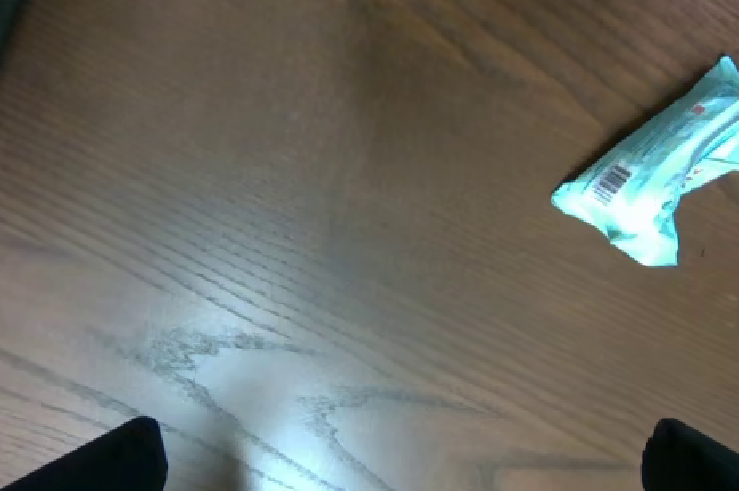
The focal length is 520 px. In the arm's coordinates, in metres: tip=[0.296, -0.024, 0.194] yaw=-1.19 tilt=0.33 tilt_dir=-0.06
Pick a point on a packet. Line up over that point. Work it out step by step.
Packet: pixel (715, 134)
Where the gripper would land: (348, 266)
Gap right in the picture ≈ 0.184 m
Gap up in the picture ≈ 0.075 m
Picture right, in the arm's axes = (cos(yaw), sin(yaw)) = (cos(-1.19), sin(-1.19)) = (0.372, -0.928)
Picture up, in the arm's axes = (-sin(yaw), cos(yaw)) = (0.928, 0.372)
Move = gap right * picture right + gap up * picture up = 0.184 * (0.372, -0.928) + 0.075 * (0.928, 0.372) = (0.138, -0.143) m
Goal = tip + move = (0.296, -0.024) + (0.138, -0.143) = (0.434, -0.167) m
Length of the move = sqrt(0.138^2 + (-0.143)^2) = 0.199 m
Lined up already (within 0.02 m)? 0.199 >= 0.02, so no
